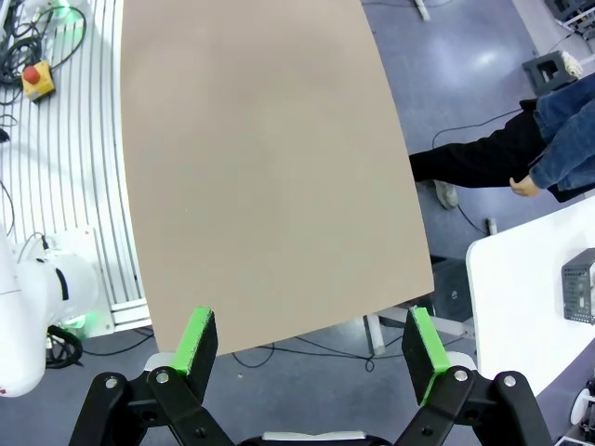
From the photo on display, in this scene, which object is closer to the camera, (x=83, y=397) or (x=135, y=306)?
(x=135, y=306)

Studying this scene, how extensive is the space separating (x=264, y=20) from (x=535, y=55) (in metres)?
3.10

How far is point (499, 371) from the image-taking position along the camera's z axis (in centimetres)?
78.9

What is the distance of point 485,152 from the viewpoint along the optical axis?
3.503ft

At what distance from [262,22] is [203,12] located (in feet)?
0.46

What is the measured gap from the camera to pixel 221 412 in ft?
4.64

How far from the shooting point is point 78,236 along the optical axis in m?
0.64

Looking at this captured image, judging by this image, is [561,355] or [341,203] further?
[561,355]

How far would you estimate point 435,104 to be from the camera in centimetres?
188.6

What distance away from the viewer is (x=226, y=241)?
0.61 m

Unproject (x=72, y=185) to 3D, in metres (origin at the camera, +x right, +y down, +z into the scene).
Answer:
(-0.523, -0.105, 0.652)

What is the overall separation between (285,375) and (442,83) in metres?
1.98

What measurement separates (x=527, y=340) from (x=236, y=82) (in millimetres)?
1067

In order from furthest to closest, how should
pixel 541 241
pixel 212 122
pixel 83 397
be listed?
pixel 83 397, pixel 541 241, pixel 212 122

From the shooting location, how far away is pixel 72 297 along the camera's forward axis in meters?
0.51

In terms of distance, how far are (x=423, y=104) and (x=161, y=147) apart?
1.74 meters

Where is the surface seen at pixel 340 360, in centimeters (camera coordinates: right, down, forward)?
(20.7, 64.7, 159.8)

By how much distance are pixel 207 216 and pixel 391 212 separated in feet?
1.26

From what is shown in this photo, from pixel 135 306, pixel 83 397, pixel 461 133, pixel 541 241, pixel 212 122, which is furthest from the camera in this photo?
pixel 461 133

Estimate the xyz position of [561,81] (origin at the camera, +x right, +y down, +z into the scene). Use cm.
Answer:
(211.2, -120.8, 192.4)

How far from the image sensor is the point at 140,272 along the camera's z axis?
1.841ft

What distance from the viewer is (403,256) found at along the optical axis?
2.337 ft

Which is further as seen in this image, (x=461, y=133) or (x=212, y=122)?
(x=461, y=133)
